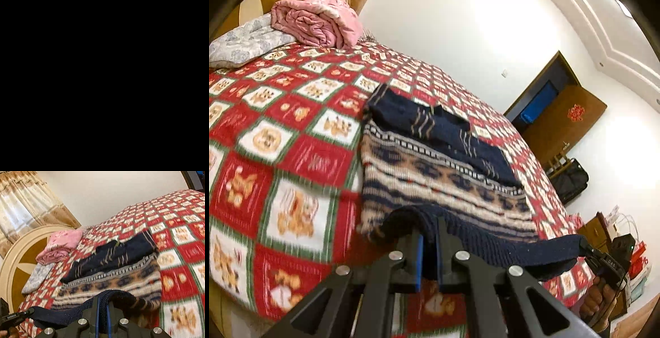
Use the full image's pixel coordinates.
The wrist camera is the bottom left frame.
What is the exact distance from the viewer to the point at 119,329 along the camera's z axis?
2.60 inches

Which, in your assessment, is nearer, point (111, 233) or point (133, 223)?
point (133, 223)

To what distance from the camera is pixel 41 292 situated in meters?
0.696

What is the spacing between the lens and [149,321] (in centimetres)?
17.0

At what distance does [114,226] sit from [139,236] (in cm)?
51.3

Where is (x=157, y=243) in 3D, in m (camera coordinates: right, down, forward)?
(0.211, -0.048, 0.384)

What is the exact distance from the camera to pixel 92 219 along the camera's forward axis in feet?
7.080

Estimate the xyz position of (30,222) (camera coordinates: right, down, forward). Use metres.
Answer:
(-1.027, -0.505, 1.303)

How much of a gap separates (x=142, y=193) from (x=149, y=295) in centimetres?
216.2

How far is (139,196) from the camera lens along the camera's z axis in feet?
6.058

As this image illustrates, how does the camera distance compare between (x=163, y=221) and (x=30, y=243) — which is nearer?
(x=163, y=221)

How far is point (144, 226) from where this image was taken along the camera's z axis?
0.569 m

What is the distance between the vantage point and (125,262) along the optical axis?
0.388 meters

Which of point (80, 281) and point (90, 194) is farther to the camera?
point (90, 194)

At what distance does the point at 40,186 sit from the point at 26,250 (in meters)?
1.352

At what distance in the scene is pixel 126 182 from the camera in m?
1.765

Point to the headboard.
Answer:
[16,262]

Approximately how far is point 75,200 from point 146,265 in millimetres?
2205
